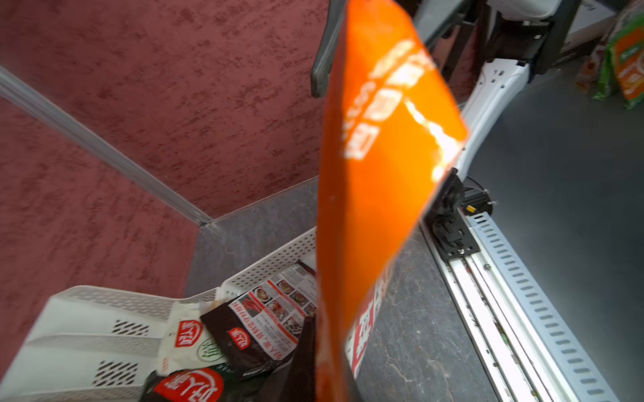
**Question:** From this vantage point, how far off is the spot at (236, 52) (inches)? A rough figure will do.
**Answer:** Looks like 20 in.

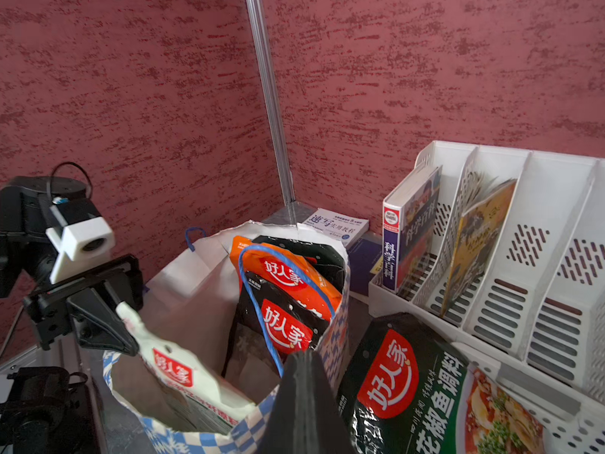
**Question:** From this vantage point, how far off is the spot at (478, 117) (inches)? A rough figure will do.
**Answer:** Looks like 19 in.

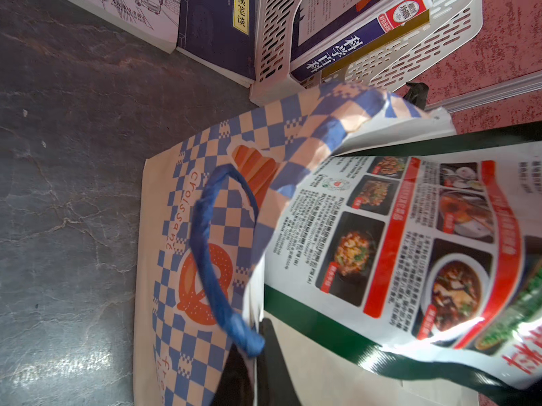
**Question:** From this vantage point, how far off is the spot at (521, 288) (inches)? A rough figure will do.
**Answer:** Looks like 4 in.

